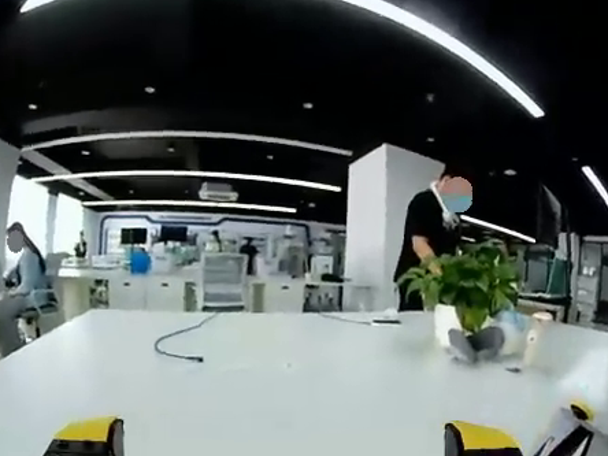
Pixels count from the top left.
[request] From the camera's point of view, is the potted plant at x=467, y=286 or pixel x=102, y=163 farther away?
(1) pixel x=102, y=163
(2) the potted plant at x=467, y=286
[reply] 1
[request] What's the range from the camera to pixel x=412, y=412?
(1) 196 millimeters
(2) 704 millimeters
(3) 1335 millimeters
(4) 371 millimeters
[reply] 4
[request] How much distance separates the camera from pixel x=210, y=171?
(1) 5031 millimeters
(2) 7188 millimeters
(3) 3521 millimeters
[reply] 1
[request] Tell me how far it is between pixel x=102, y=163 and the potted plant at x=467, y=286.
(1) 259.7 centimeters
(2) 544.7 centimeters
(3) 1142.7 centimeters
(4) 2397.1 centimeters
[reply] 2
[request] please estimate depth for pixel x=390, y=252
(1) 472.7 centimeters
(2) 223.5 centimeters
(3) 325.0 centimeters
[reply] 3
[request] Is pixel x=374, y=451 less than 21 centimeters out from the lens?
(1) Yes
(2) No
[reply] 2
